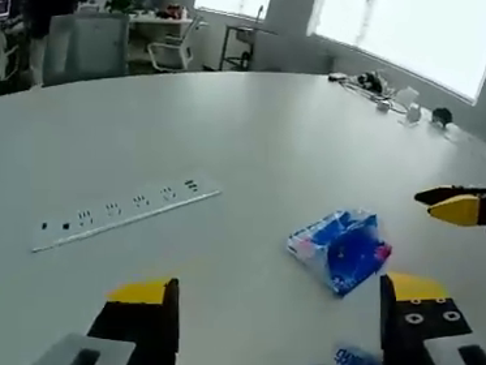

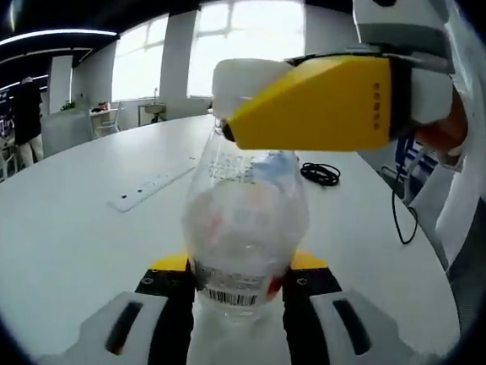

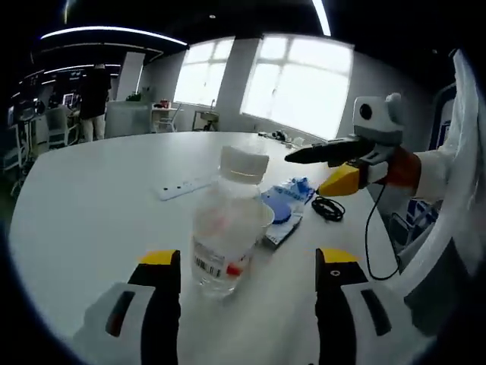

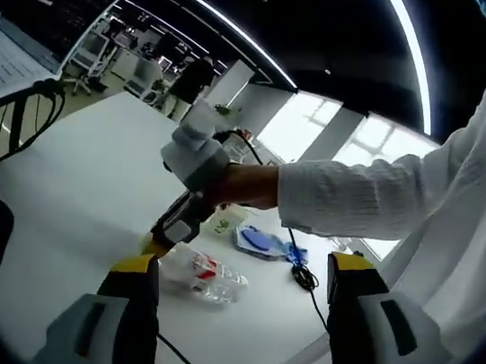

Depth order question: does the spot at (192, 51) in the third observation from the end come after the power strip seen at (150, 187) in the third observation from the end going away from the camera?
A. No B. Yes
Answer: B.
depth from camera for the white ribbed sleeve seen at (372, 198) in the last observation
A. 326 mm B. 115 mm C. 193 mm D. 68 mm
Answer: C.
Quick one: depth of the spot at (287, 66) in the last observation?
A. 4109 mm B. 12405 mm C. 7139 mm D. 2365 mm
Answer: A.
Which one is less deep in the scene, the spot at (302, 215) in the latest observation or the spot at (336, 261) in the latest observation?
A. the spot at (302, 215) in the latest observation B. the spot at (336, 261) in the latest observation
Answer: B.
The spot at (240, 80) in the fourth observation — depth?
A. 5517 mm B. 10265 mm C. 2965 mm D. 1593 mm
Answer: A.
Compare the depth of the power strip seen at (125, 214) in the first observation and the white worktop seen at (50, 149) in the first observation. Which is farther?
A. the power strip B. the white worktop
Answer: B.
